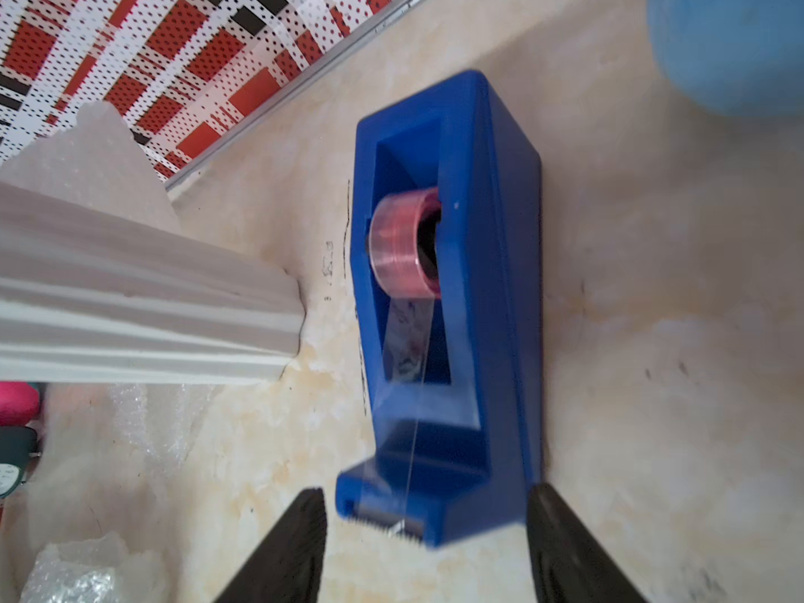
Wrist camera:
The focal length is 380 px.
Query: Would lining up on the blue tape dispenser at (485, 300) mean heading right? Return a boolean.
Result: True
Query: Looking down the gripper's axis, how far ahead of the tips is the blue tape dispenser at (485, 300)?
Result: 5.0 centimetres.
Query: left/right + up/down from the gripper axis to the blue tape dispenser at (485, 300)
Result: Right: 2.1 centimetres; up: 3.3 centimetres.
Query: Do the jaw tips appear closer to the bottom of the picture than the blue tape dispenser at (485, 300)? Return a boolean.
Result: True.
